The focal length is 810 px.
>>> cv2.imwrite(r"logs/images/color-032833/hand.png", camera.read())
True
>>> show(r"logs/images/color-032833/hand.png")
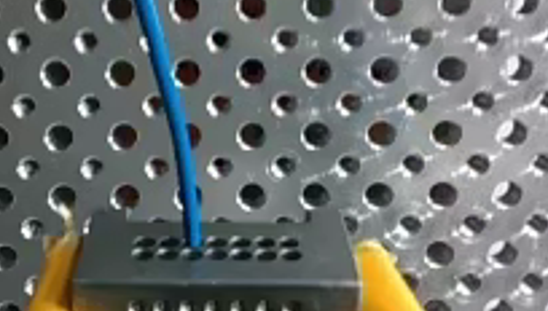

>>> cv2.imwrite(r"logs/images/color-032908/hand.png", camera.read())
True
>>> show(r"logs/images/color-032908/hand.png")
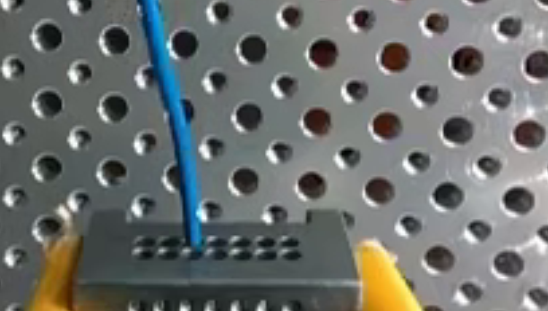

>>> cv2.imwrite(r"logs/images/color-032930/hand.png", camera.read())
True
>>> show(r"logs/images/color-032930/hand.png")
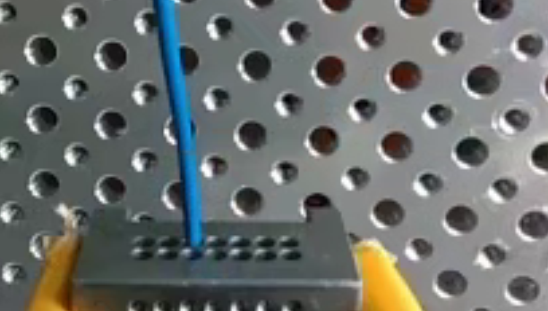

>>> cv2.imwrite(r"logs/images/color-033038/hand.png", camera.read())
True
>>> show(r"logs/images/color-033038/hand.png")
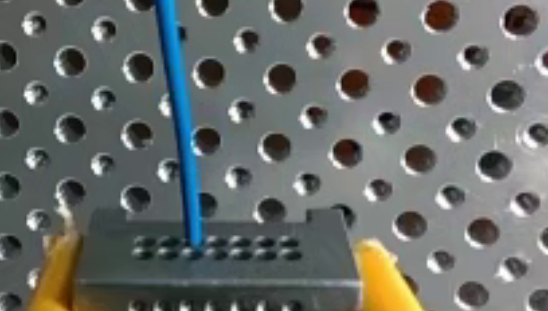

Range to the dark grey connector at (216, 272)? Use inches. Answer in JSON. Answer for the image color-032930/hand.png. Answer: {"result_in": 4.6}
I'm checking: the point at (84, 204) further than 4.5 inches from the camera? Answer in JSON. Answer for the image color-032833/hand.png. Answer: {"result": true}
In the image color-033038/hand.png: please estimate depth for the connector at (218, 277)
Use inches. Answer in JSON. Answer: {"result_in": 4.4}
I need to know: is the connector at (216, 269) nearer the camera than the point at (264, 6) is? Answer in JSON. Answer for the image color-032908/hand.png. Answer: {"result": true}
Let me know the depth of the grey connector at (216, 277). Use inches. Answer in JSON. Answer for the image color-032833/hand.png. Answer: {"result_in": 4.5}
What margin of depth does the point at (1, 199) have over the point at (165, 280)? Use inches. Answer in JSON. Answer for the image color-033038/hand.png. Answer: {"result_in": 5.0}
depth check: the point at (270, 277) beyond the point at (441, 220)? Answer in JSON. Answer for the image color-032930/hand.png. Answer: {"result": false}
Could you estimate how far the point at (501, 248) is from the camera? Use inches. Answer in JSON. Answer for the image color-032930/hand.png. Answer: {"result_in": 9.3}
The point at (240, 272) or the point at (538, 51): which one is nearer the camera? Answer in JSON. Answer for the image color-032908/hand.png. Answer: {"result": "point at (240, 272)"}
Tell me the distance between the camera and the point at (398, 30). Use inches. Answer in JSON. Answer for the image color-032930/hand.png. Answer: {"result_in": 8.6}
